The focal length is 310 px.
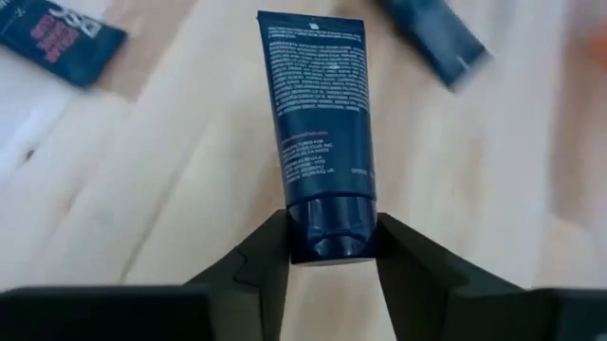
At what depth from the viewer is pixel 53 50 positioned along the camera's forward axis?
17.0cm

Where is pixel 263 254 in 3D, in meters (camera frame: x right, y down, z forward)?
(-0.010, 0.019, 0.072)

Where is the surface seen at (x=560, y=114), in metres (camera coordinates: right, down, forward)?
(0.186, -0.042, 0.222)

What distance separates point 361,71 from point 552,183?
0.184m

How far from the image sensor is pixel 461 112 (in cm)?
21.1

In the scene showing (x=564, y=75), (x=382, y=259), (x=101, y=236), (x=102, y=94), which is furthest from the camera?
(x=564, y=75)

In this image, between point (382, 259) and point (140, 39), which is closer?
point (382, 259)

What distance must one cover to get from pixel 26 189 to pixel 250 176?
0.116 metres

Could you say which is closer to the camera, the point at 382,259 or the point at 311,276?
the point at 382,259

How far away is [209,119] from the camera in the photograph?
0.184 metres

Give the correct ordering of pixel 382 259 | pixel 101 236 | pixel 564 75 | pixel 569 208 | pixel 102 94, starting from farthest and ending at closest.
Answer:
pixel 564 75 > pixel 569 208 > pixel 102 94 > pixel 101 236 > pixel 382 259

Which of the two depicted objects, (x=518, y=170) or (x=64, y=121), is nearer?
(x=64, y=121)

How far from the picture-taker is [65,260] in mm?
153

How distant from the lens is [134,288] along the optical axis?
1.42 inches

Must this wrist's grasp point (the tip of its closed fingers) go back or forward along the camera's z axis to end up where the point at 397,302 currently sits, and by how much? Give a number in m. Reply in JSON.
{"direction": "back", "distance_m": 0.026}

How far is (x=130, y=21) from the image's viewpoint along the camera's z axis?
0.643ft

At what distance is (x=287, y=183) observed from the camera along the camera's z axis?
9.5 cm

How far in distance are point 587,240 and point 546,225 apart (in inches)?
1.11

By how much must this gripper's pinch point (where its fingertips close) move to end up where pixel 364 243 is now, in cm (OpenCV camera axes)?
(0.7, 0.2, -1.9)

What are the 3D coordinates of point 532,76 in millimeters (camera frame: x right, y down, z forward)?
(171, -72, 229)

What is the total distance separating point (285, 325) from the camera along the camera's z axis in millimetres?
158

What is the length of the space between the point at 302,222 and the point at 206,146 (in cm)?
10.9

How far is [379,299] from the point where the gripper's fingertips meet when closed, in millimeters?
84

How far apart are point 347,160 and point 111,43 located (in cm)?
17.4

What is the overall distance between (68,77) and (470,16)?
0.910 ft

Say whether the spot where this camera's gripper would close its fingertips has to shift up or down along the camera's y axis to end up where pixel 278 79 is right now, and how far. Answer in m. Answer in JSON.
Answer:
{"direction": "up", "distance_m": 0.048}

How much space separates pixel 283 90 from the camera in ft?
0.315
